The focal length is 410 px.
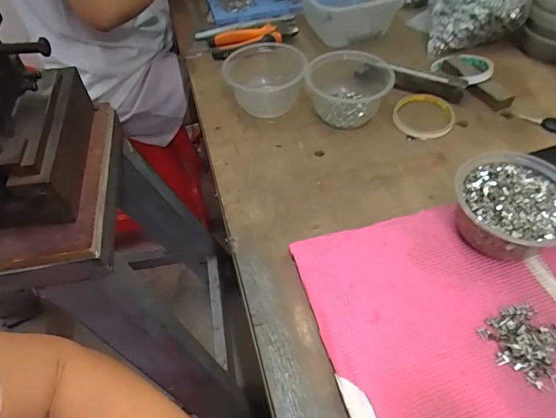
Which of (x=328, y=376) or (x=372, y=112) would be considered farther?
(x=372, y=112)

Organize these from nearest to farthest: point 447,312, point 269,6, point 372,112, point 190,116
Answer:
point 447,312
point 372,112
point 269,6
point 190,116

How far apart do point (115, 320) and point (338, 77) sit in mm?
493

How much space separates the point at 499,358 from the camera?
1.171ft

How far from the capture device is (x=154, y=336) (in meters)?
0.68

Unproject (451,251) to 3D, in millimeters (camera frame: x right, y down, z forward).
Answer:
(181, 44, 429)

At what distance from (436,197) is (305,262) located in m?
0.19

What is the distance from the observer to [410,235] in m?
0.44

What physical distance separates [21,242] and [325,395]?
0.40 meters

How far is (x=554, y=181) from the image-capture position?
1.356 feet

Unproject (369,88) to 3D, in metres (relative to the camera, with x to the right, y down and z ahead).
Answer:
(0.130, -0.171, 0.588)

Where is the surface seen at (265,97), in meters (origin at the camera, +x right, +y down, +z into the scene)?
(-0.017, -0.153, 0.568)

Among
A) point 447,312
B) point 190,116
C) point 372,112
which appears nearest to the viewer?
point 447,312

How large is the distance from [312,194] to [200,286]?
31.62 inches

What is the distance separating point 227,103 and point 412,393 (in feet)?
1.44

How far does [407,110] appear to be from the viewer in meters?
0.58

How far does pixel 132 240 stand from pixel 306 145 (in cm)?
91.2

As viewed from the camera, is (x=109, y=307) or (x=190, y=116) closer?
(x=109, y=307)

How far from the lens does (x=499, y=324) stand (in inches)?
14.63

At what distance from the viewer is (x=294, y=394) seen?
35.6cm

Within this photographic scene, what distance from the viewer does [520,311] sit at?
378 millimetres

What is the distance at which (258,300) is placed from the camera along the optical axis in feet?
1.35

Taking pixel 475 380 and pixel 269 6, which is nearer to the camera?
pixel 475 380
